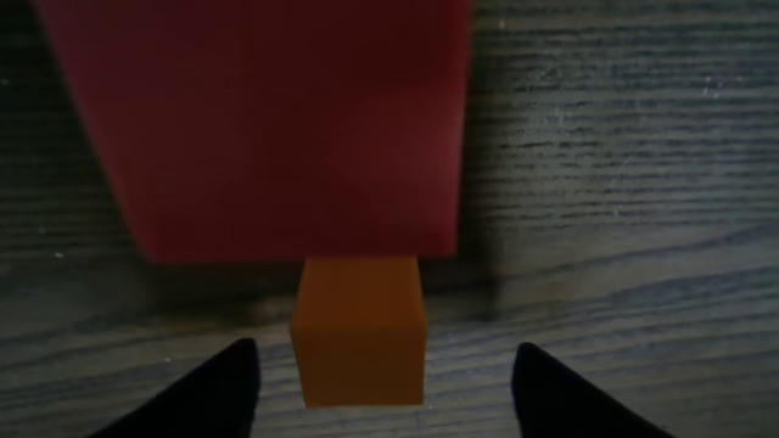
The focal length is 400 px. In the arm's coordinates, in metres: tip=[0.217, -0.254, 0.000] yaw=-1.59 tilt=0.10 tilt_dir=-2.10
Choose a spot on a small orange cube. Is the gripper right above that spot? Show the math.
Small orange cube: at (359, 319)
Going straight down, the gripper lands at: (380, 325)
Error right in the picture ~ -0.004 m
Error up in the picture ~ 0.027 m
Picture right, in the arm's axes = (cos(yaw), sin(yaw)) = (cos(-1.59), sin(-1.59)) = (-0.019, -1.000)
Picture up, in the arm's axes = (-sin(yaw), cos(yaw)) = (1.000, -0.019)
Move = error right * picture right + error up * picture up = -0.004 * (-0.019, -1.000) + 0.027 * (1.000, -0.019) = (0.027, 0.003) m
New position = tip + move = (0.217, -0.254) + (0.027, 0.003) = (0.244, -0.251) m
Length of the move = sqrt(0.027**2 + 0.003**2) = 0.027 m
Lined up (within 0.02 m)? 0.027 >= 0.02, so no
